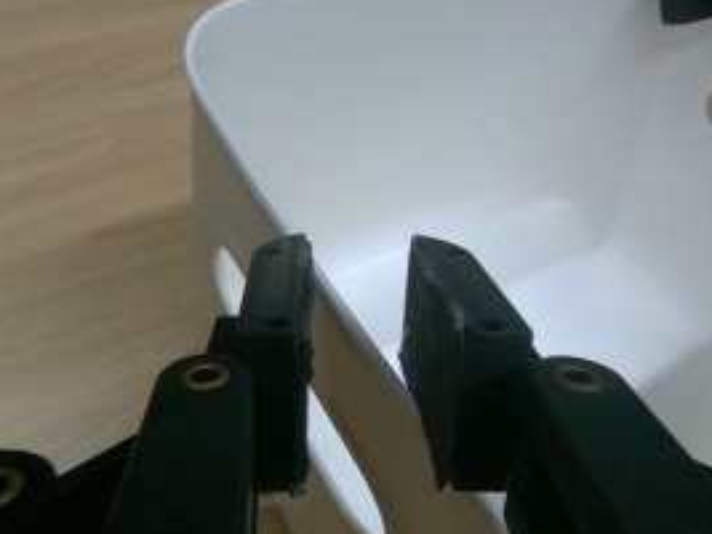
Work out how far the spot at (188, 439) is from the camera's viewpoint. I need it in millimeters. Format: JSON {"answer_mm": 60}
Range to the spot at (364, 217) (millimeters)? Format: JSON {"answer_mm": 265}
camera distance: the spot at (6, 166) less than the spot at (278, 409)? Format: JSON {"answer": false}
For this photo, is the spot at (52, 81) or the spot at (569, 393) closer to the camera? Format: JSON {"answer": "spot at (569, 393)"}
how far away is the spot at (174, 116) from the camera in this shot
I need it in millimeters. Format: JSON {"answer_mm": 340}
Calculate the distance from the spot at (569, 393) to the spot at (278, 409). I need it in millimeters. Format: JSON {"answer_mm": 36}
